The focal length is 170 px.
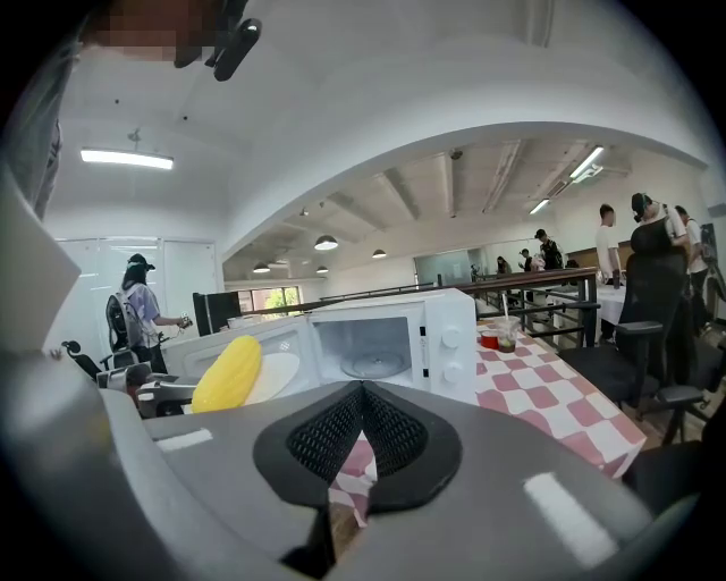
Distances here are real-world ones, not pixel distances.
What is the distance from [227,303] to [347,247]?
4409mm

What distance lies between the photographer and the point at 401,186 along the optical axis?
3.86 meters

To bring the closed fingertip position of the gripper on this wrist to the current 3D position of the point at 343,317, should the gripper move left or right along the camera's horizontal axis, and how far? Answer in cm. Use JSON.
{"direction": "left", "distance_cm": 4.9}

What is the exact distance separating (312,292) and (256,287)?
1.73m

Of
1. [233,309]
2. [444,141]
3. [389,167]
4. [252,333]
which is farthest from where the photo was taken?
[233,309]

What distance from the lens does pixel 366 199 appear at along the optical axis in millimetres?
4193

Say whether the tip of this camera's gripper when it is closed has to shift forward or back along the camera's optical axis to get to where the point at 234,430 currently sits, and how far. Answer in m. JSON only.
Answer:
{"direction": "back", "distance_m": 0.059}

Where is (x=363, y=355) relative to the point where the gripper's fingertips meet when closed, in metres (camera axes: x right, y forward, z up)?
(0.004, 0.506, -0.181)

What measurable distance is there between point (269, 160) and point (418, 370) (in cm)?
289.5

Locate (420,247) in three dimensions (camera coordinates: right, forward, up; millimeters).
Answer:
(1759, 5164, 1408)

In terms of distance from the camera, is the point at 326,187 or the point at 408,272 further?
the point at 408,272

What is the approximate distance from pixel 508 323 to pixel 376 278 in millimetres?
4810

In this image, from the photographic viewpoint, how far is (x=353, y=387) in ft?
0.32

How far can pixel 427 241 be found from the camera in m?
5.09

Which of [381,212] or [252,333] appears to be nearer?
[252,333]

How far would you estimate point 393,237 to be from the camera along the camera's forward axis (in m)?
5.41

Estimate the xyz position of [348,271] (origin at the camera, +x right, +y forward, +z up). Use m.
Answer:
(-0.507, 5.513, 0.676)

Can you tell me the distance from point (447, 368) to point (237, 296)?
2.00 metres

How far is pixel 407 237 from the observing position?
5.28 m

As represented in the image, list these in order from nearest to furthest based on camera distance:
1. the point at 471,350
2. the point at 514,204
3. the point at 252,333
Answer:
the point at 471,350
the point at 252,333
the point at 514,204

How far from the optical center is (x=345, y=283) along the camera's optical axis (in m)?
5.53

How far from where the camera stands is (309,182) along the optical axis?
1.56 m

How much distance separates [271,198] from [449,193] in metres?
4.30

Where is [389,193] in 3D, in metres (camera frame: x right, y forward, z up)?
(0.650, 4.037, 2.559)

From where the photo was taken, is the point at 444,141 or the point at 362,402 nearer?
the point at 362,402

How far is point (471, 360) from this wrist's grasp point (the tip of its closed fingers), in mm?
294

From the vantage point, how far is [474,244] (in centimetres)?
454.2
